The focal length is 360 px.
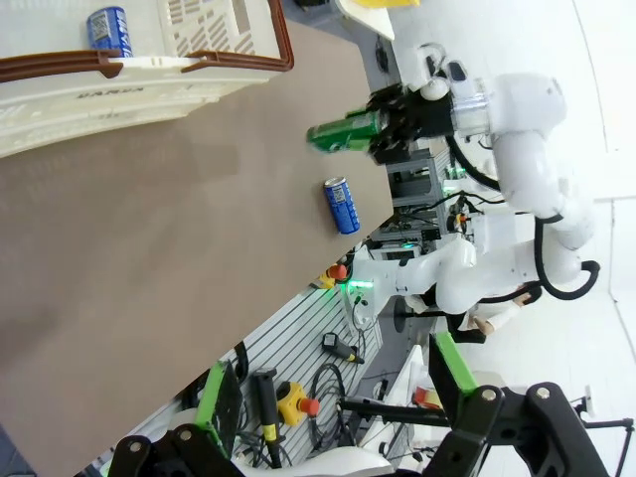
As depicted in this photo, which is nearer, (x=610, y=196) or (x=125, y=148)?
(x=125, y=148)

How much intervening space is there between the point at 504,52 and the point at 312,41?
4.062m

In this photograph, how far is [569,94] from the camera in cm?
337.8

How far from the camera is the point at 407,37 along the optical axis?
4132 millimetres

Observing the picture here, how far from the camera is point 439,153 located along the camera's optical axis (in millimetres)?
2687

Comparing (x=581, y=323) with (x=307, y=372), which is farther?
(x=581, y=323)

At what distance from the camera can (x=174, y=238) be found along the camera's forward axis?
1.548 feet

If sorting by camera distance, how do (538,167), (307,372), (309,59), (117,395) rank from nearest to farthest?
(117,395)
(538,167)
(309,59)
(307,372)

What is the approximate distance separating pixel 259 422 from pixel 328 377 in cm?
31.9

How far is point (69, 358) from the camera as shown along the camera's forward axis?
0.323m

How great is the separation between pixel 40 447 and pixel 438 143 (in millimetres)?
2931

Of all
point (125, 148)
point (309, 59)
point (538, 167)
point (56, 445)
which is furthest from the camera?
point (309, 59)

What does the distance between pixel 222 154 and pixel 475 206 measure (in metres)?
3.072

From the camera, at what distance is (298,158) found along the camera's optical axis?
29.48 inches

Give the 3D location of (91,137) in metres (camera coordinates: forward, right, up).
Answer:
(0.363, -0.274, 0.129)

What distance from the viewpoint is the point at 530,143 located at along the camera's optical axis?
0.455 metres

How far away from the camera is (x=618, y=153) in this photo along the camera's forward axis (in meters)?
3.239

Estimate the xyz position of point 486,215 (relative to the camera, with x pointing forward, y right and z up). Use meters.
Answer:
(2.713, 1.361, 0.237)

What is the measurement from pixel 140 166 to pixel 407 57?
4.703 meters

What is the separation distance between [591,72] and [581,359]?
10.899 ft

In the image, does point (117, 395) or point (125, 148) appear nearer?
point (117, 395)

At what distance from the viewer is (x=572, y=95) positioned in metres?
3.363

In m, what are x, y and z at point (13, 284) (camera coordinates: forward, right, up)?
(0.275, -0.315, -0.042)
